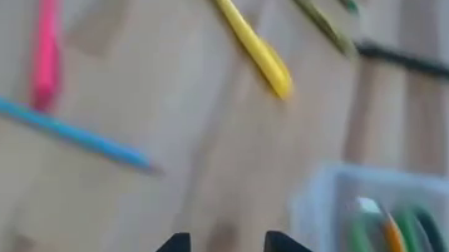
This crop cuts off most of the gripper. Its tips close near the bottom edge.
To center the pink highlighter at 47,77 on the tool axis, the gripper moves 0.097 m to the left and 0.028 m up.
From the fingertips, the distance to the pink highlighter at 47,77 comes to 0.191 m.
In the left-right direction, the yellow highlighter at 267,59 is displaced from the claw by 0.049 m to the right.
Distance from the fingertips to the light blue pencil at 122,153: 0.155 m.
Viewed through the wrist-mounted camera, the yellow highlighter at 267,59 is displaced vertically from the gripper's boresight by 0.035 m up.
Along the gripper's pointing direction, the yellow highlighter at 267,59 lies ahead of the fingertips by 0.216 m.
